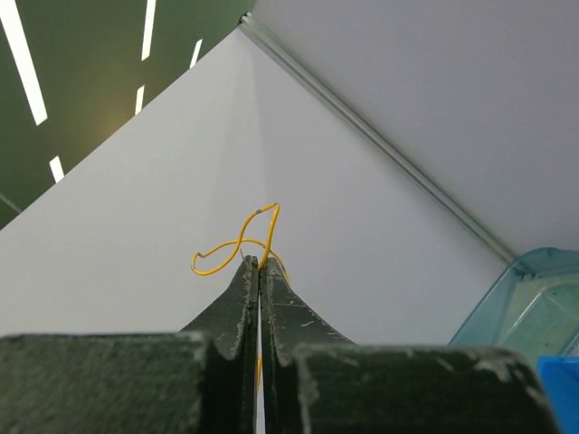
Input: What distance separates the spot at 564,54 from the camera?
Output: around 663 mm
Input: Give me the difference in range between the spot at 561,296 and the spot at 548,81, the first being farther.
Output: around 177 mm
Input: I'd like the distance from the camera to the spot at 142,124.
Output: around 776 mm
Input: At what distance from the camera does the spot at 180,287 appear?
Output: around 717 mm
Input: Please tell me the depth of the spot at 235,336 as seen from the camera.
Output: around 72 mm
Input: Length of the straight line joining the spot at 548,81 and the spot at 282,192?
Output: around 521 mm
